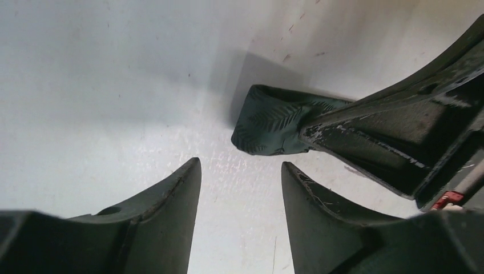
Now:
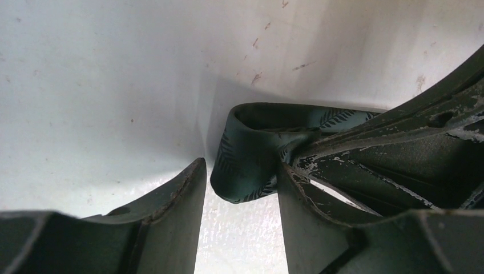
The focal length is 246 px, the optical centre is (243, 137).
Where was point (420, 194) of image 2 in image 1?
[408, 154]
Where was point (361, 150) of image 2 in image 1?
[361, 119]
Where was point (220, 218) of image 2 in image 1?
[238, 173]
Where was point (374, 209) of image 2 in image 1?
[369, 171]
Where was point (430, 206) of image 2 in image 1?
[415, 163]
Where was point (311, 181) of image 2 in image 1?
[315, 149]
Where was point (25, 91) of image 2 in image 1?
[117, 36]
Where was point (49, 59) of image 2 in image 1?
[140, 14]
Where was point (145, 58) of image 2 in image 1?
[208, 26]
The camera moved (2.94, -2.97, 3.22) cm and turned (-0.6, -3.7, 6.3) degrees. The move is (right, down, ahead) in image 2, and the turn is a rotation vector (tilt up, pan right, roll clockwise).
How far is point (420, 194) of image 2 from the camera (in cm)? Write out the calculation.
Same point in image 1: (408, 154)
Lens distortion: small
With the camera's turn undone = (408, 154) rotated by (0.6, 3.7, -6.3) degrees = (433, 132)
Disparity in y = 132 − 194 = -62 px
Pixels from centre = 132 − 137 = -5 px
Depth = (focal length × move down − pixels from centre × move ahead) ÷ disparity = (246 × (-2.97) − (-5) × 3.22) ÷ (-62) = (-730.62 − (-16.1)) ÷ (-62) = -714.52 ÷ (-62) = 11.5 cm
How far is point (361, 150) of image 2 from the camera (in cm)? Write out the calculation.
Same point in image 1: (361, 119)
Lens distortion: small
With the camera's turn undone = (361, 119) rotated by (0.6, 3.7, -6.3) degrees = (378, 102)
Disparity in y = 102 − 150 = -48 px
Pixels from centre = 102 − 137 = -35 px
Depth = (focal length × move down − pixels from centre × move ahead) ÷ disparity = (246 × (-2.97) − (-35) × 3.22) ÷ (-48) = (-730.62 − (-112.7)) ÷ (-48) = -617.92 ÷ (-48) = 12.9 cm
